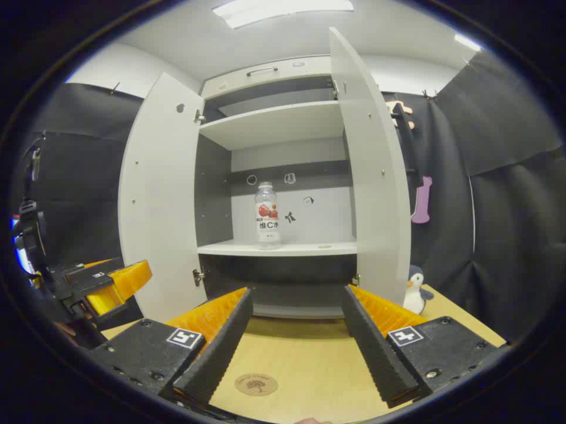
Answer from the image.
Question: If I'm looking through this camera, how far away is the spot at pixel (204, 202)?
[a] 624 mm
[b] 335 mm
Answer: a

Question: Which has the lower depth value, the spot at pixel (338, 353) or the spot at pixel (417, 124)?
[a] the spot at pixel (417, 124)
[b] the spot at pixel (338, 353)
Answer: b

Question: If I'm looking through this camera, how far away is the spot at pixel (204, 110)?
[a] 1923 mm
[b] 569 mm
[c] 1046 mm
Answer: b

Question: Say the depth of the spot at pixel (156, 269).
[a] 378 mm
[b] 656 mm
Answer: a

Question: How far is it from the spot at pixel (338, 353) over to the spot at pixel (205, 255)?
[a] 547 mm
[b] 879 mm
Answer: a

